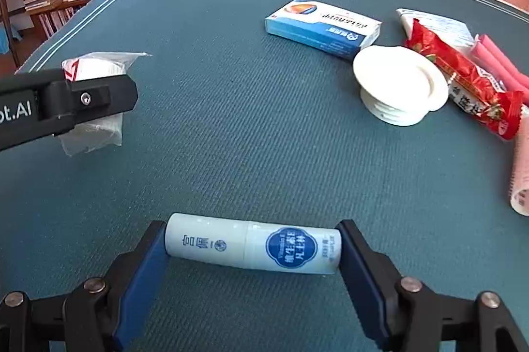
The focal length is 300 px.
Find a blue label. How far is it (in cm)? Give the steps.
Position in the image: (292, 247)
Edge pixels: (276, 262), (306, 232)
Size in the image = sqrt((306 - 276)^2 + (262 - 232)^2) = 42 px
True size: about 1.5 cm
Distance from the camera = focal length * true size / size in the image = 300 * 1.5 / 42 = 10.7 cm
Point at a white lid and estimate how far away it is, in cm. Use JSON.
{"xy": [400, 90], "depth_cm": 16.5}
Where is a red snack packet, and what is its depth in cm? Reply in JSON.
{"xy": [466, 80], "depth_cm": 16.6}
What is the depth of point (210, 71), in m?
0.218
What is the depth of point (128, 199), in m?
0.156
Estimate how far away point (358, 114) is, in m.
0.182
